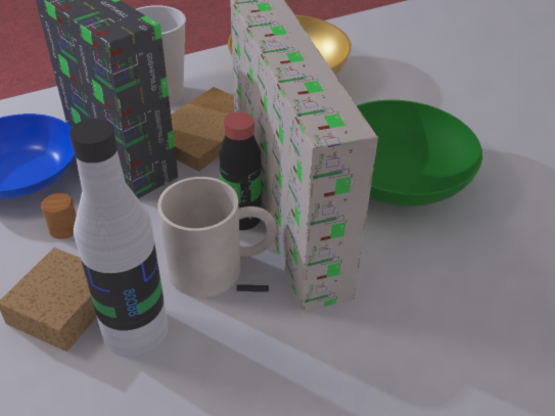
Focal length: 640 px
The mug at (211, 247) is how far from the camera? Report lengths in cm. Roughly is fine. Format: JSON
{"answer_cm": 60}
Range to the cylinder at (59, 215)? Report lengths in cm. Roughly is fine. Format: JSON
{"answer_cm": 67}
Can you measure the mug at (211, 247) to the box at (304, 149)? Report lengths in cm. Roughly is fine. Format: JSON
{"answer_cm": 14}
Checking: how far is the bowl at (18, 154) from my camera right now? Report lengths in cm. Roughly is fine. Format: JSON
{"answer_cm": 79}
